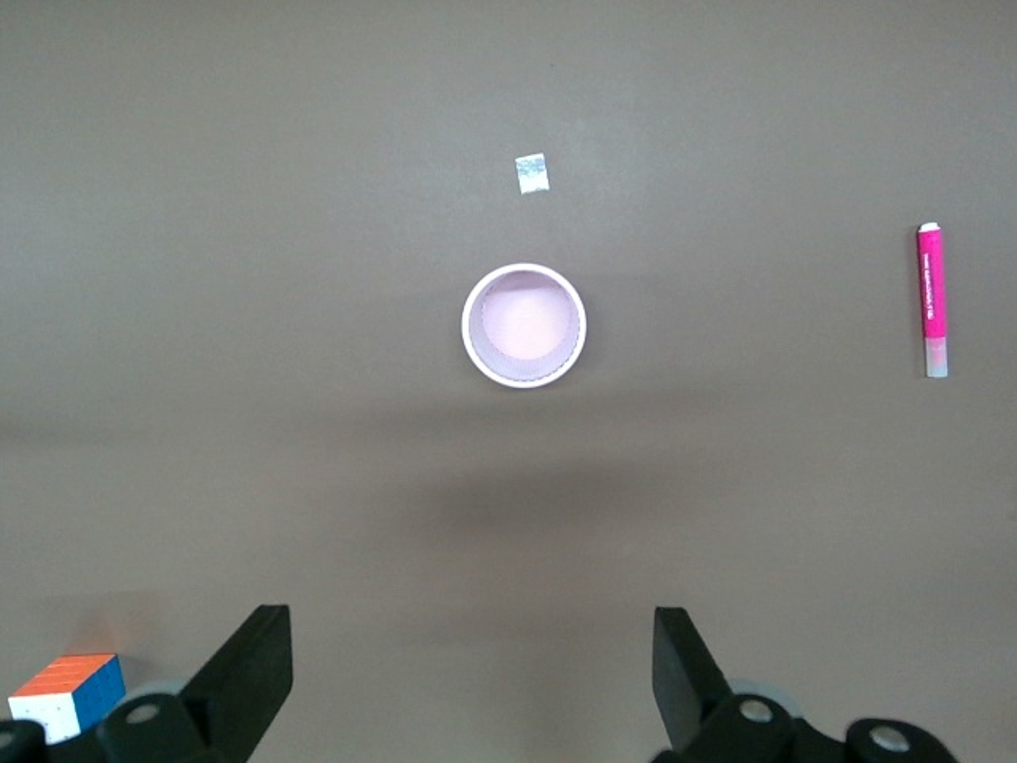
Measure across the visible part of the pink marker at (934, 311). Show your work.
True span ≈ 13.3 cm
Edge pixels: (928, 223), (939, 377)
Span in pixels = √((939 − 928)² + (377 − 223)²) = 154 px
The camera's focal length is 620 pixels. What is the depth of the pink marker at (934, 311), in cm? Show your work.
Depth = focal length × true span ÷ span in pixels = 620 × 13.3 ÷ 154 = 53.5 cm
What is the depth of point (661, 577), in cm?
57.9
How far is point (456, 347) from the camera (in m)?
0.543
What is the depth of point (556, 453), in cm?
56.0
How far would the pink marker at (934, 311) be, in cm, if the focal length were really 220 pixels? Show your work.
Depth = focal length × true span ÷ span in pixels = 220 × 13.3 ÷ 154 = 19.0 cm
